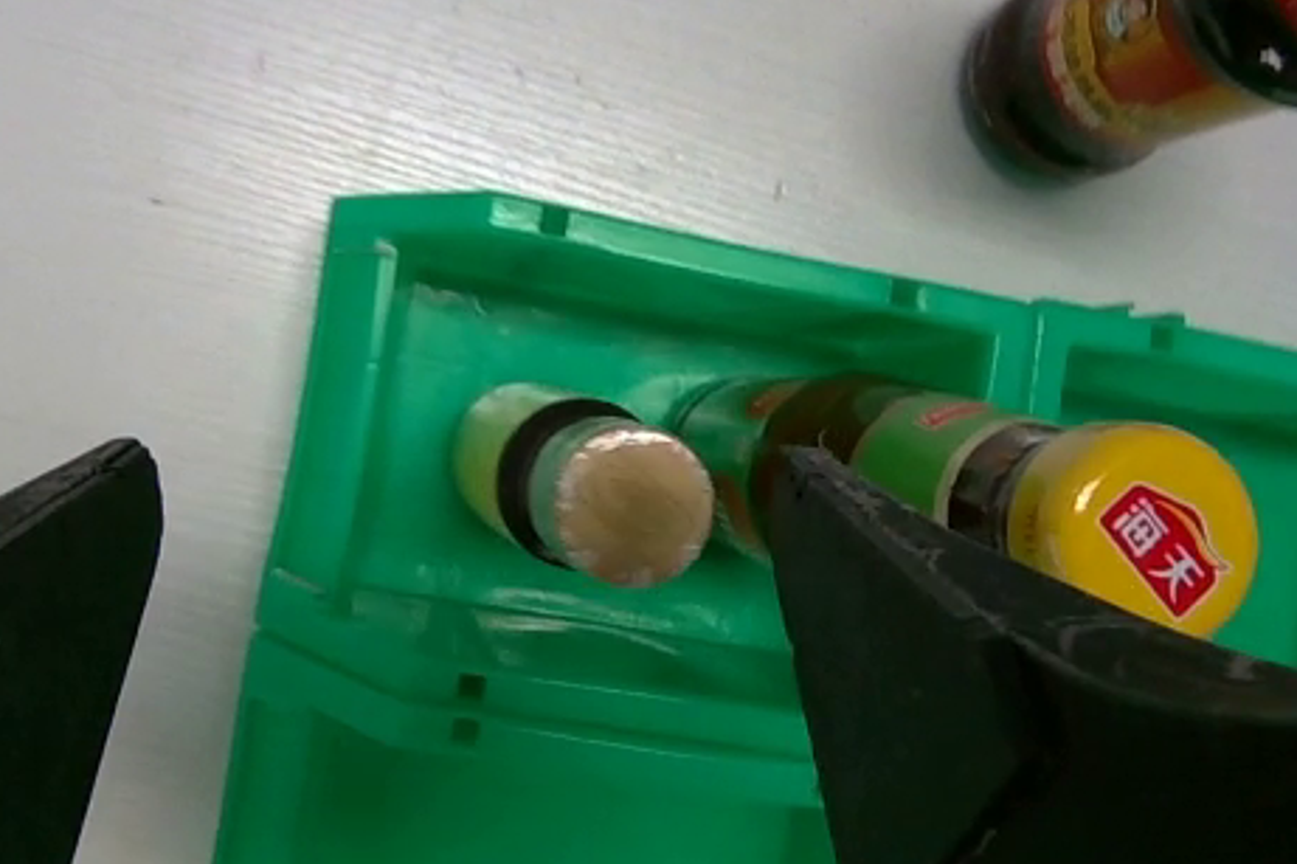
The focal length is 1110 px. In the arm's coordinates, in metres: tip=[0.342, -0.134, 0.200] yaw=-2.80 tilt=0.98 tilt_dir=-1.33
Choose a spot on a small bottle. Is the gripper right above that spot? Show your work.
Small bottle: pixel (580, 482)
Going straight down, the gripper lands at: (395, 454)
Error right in the image: about 0.024 m
Error up in the image: about -0.003 m
Image right, in the arm's axes = (cos(yaw), sin(yaw)) = (cos(-2.80), sin(-2.80)) = (-0.942, -0.335)
Image up, in the arm's axes = (-sin(yaw), cos(yaw)) = (0.335, -0.942)
Move = error right * image right + error up * image up = 0.024 * (-0.942, -0.335) + (-0.003) * (0.335, -0.942) = (-0.024, -0.005) m
Target = tip + move = (0.342, -0.134) + (-0.024, -0.005) = (0.318, -0.139) m
Distance to move = sqrt((-0.024)^2 + (-0.005)^2) = 0.025 m
Lined up (within 0.02 m)? 0.025 >= 0.02, so no
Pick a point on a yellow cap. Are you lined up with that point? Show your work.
Yellow cap: pixel (1135, 516)
Going straight down, the gripper lands at: (395, 454)
Error right in the image: about 0.096 m
Error up in the image: about -0.007 m
Image right, in the arm's axes = (cos(yaw), sin(yaw)) = (cos(-2.80), sin(-2.80)) = (-0.942, -0.335)
Image up, in the arm's axes = (-sin(yaw), cos(yaw)) = (0.335, -0.942)
Move = error right * image right + error up * image up = 0.096 * (-0.942, -0.335) + (-0.007) * (0.335, -0.942) = (-0.093, -0.026) m
Target = tip + move = (0.342, -0.134) + (-0.093, -0.026) = (0.249, -0.160) m
Distance to move = sqrt((-0.093)^2 + (-0.026)^2) = 0.097 m
Lined up (within 0.02 m)? 0.097 >= 0.02, so no
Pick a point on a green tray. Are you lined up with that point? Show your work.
Green tray: pixel (448, 679)
Going straight down, the gripper lands at: (395, 454)
Error right in the image: about 0.009 m
Error up in the image: about -0.051 m
Image right, in the arm's axes = (cos(yaw), sin(yaw)) = (cos(-2.80), sin(-2.80)) = (-0.942, -0.335)
Image up, in the arm's axes = (-sin(yaw), cos(yaw)) = (0.335, -0.942)
Move = error right * image right + error up * image up = 0.009 * (-0.942, -0.335) + (-0.051) * (0.335, -0.942) = (-0.026, 0.045) m
Target = tip + move = (0.342, -0.134) + (-0.026, 0.045) = (0.316, -0.089) m
Distance to move = sqrt((-0.026)^2 + 0.045^2) = 0.052 m
Lined up (within 0.02 m)? 0.052 >= 0.02, so no
